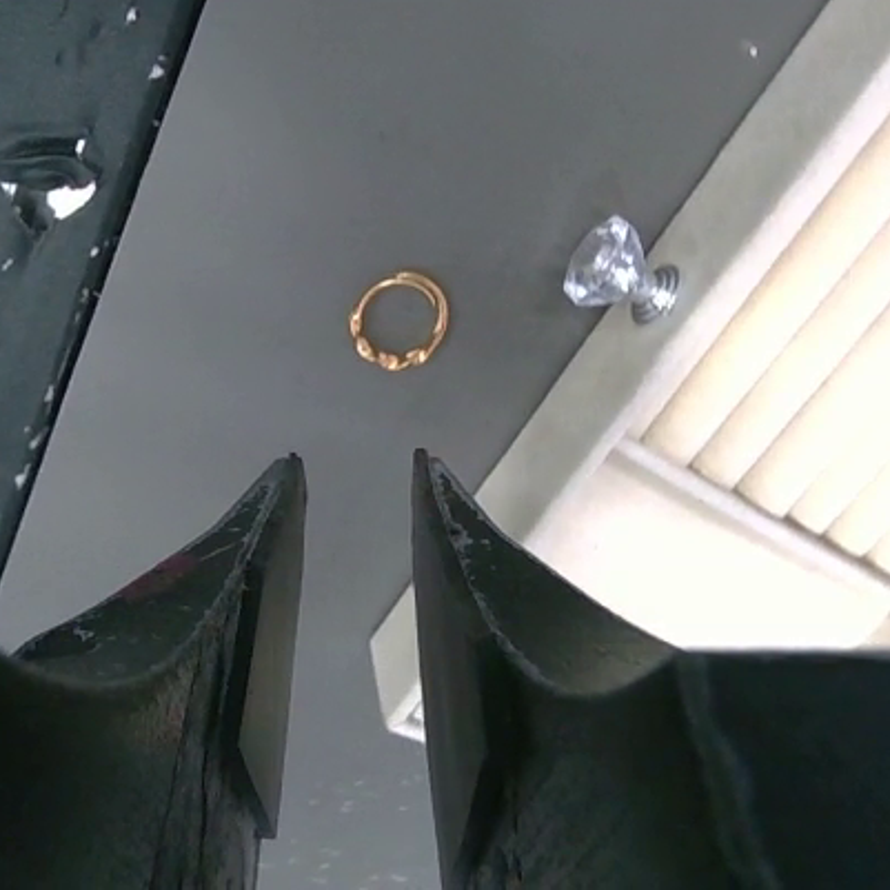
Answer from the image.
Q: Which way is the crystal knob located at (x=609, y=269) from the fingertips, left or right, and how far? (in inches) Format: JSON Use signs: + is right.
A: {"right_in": 1.9}
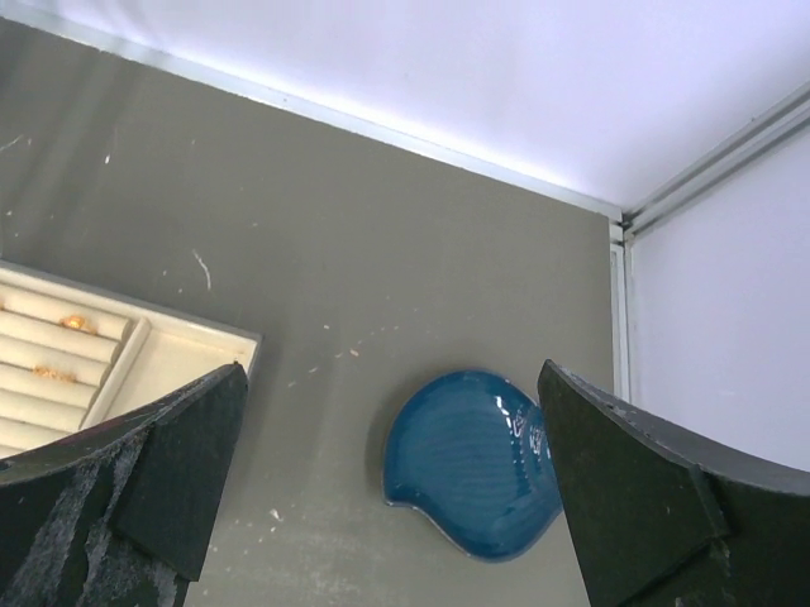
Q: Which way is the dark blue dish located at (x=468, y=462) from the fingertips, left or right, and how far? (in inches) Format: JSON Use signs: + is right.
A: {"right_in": 2.4}
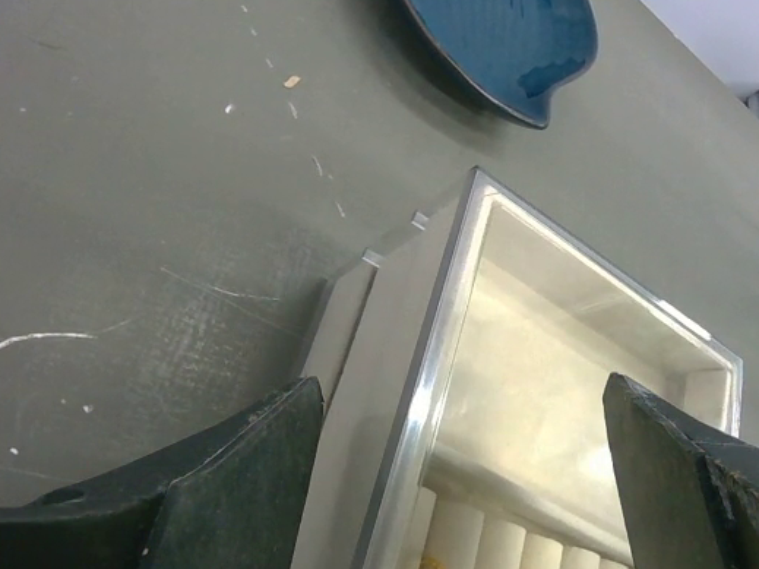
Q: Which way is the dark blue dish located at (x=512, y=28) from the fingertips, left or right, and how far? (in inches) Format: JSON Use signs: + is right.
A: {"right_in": 1.2}
